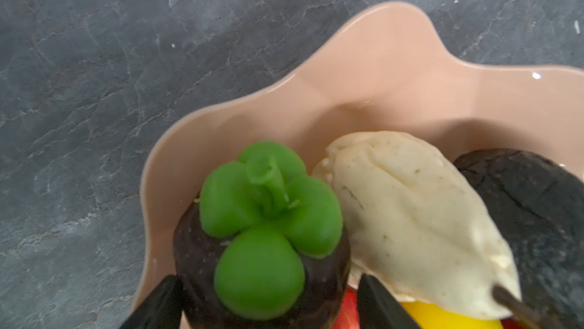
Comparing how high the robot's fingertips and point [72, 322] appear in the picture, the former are higher.
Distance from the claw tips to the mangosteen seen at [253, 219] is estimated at 33 mm.
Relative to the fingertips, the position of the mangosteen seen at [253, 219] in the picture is higher.
